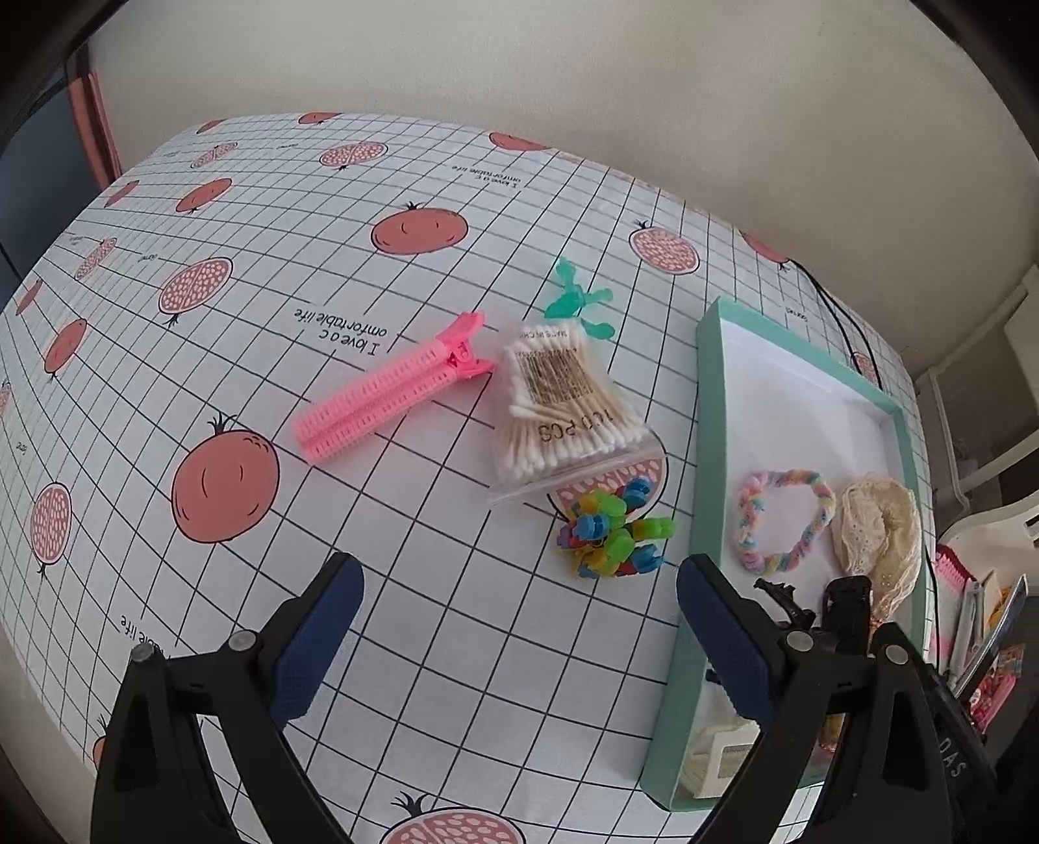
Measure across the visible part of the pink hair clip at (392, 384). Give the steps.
Real span: about 2.4 cm
Endpoints: (382, 364), (406, 410)
Apparent span = sqrt((406 - 382)^2 + (410 - 364)^2) = 52 px
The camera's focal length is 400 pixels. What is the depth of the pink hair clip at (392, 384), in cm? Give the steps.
Depth = focal length * real span / apparent span = 400 * 2.4 / 52 = 18.5 cm
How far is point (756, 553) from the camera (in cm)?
17.8
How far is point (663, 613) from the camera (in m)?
0.173
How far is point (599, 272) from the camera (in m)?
0.262
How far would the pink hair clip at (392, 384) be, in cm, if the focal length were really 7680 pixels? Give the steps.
Depth = focal length * real span / apparent span = 7680 * 2.4 / 52 = 354.5 cm
